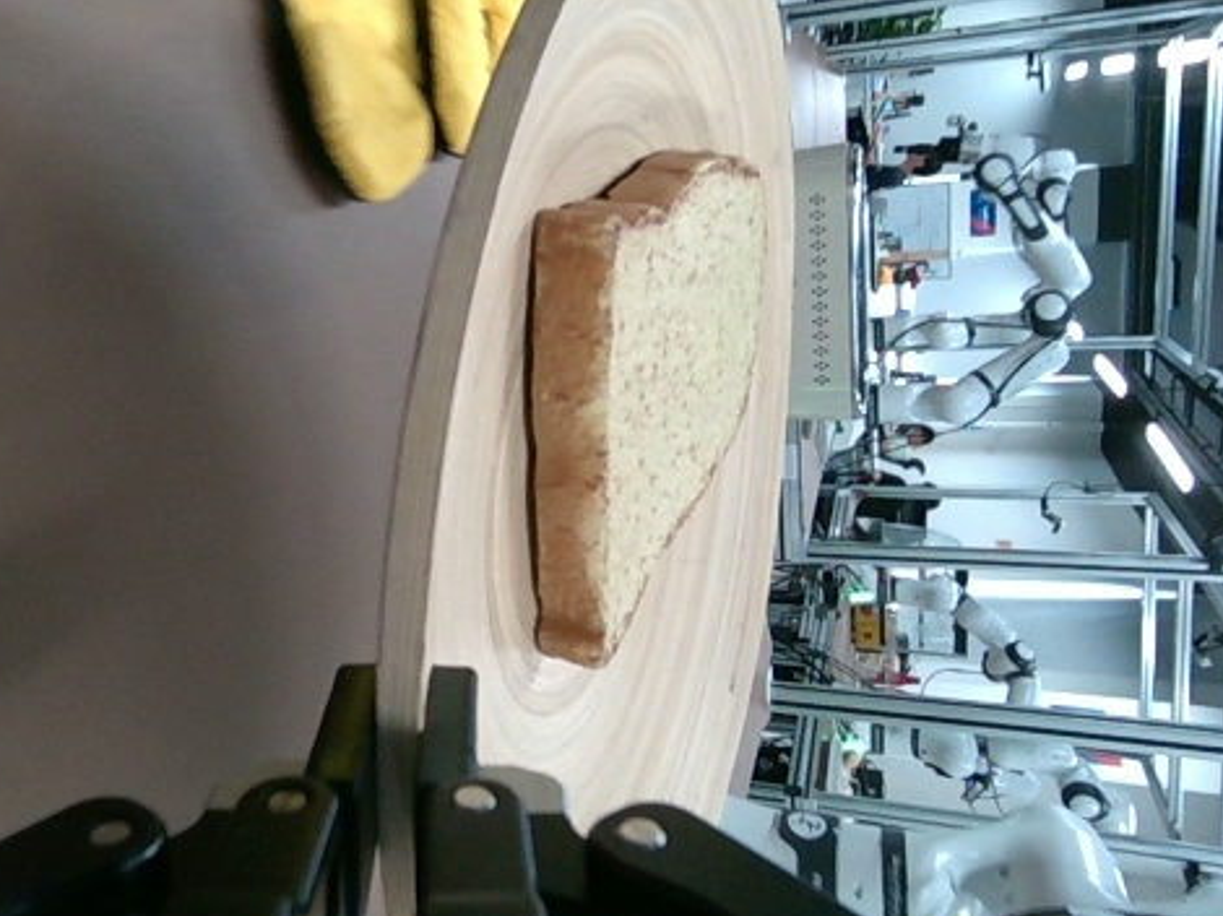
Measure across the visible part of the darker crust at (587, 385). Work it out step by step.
Physical size ≈ 11.8 cm
Opposite edges: (543, 650), (622, 178)
Size in the image = √((622 - 543)² + (650 - 178)²) = 479 px
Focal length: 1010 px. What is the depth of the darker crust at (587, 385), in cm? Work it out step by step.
Distance = focal length × physical size / size in the image = 1010 × 11.8 / 479 = 24.9 cm
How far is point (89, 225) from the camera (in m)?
0.282
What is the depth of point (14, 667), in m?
0.254
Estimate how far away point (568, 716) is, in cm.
26.7
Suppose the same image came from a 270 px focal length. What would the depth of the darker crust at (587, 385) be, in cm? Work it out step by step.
Distance = focal length × physical size / size in the image = 270 × 11.8 / 479 = 6.7 cm
